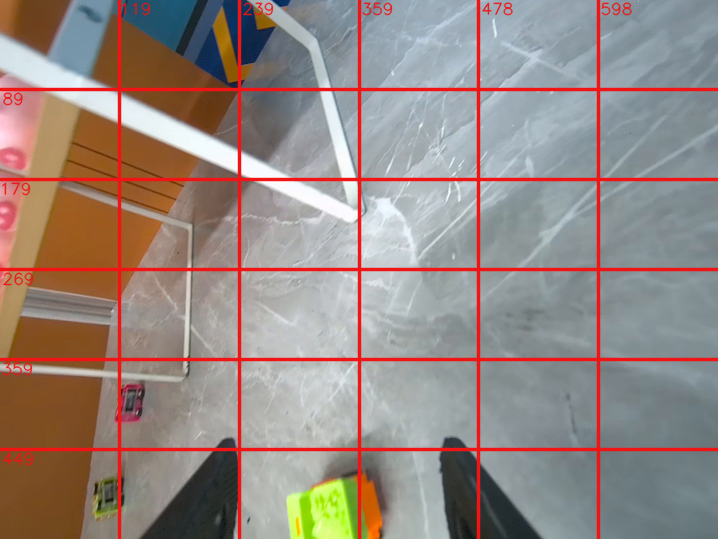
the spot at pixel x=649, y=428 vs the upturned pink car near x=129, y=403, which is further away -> the upturned pink car near x=129, y=403
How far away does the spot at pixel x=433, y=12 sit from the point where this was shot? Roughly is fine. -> about 22 cm
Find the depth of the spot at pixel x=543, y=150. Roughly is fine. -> about 15 cm
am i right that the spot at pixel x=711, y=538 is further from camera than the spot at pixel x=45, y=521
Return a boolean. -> false
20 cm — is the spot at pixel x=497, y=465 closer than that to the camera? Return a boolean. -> true
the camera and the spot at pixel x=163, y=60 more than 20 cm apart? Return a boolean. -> true
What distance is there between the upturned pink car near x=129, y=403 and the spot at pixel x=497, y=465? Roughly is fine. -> about 49 cm
